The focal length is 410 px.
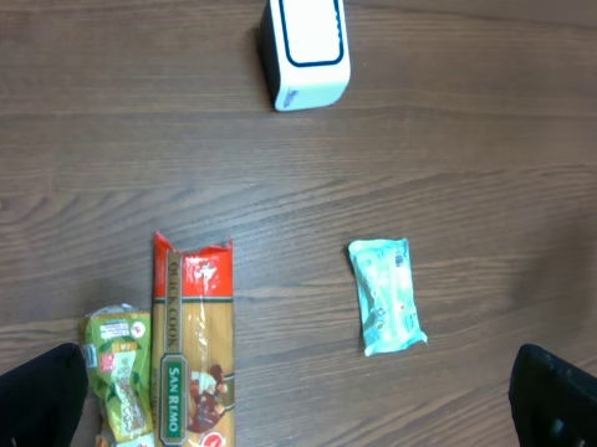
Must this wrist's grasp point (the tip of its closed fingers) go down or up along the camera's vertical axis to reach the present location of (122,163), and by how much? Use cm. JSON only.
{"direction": "up", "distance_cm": 9.9}

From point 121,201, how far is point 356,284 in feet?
0.924

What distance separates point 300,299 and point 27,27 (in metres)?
0.421

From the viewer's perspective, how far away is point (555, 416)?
2.94 inches

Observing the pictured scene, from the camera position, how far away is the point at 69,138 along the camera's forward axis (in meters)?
0.419

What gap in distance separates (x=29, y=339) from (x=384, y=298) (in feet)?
1.216

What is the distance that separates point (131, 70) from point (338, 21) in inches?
9.58

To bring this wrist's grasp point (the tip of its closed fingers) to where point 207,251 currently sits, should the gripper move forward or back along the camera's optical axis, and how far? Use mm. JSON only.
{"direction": "forward", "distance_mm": 309}

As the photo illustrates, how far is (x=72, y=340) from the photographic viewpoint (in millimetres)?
382

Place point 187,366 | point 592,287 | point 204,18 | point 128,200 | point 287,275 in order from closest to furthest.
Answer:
point 187,366 → point 128,200 → point 287,275 → point 204,18 → point 592,287

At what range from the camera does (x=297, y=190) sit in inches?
19.24

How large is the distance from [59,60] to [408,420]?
1.859 feet

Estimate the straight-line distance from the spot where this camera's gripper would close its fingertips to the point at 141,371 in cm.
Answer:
31.7

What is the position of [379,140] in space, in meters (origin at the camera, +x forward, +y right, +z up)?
(0.541, 0.108, 0.110)

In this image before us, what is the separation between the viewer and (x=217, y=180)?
460mm

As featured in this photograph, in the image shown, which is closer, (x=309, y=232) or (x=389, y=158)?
(x=309, y=232)

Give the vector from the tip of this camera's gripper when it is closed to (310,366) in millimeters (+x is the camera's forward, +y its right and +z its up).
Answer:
(354, 16, -126)

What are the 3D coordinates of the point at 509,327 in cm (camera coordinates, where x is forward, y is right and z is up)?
(54.4, 28.4, -14.0)

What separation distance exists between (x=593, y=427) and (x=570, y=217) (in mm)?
668

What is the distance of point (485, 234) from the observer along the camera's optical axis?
56.4cm

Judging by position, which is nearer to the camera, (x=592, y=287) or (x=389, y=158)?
(x=389, y=158)

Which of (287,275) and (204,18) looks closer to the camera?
(287,275)

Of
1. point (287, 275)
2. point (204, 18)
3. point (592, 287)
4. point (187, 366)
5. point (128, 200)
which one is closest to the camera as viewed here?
point (187, 366)

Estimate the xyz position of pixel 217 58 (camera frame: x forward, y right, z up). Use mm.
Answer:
(490, -100, 201)

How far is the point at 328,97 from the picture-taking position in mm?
497

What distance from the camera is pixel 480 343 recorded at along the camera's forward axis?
0.525 meters

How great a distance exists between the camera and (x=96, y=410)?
376 millimetres
